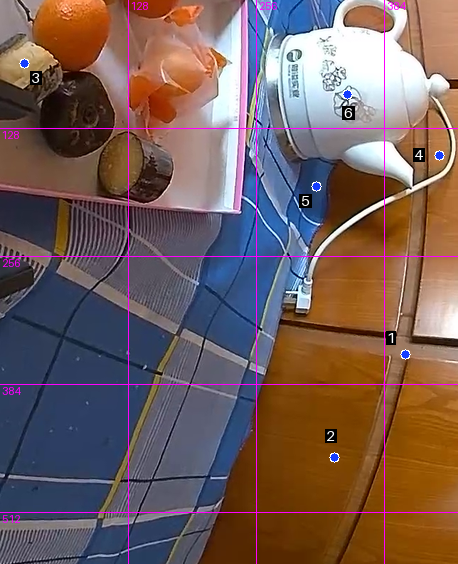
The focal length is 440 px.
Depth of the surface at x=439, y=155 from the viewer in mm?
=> About 537 mm.
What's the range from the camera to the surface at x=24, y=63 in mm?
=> That's 149 mm.
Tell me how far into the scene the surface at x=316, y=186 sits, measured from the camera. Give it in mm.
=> I'd say 582 mm.
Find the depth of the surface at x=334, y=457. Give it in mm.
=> 486 mm from the camera.
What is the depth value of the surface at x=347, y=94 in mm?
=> It's 398 mm away.
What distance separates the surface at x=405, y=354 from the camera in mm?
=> It's roughly 498 mm from the lens.
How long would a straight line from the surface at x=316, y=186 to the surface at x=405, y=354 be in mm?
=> roughly 253 mm
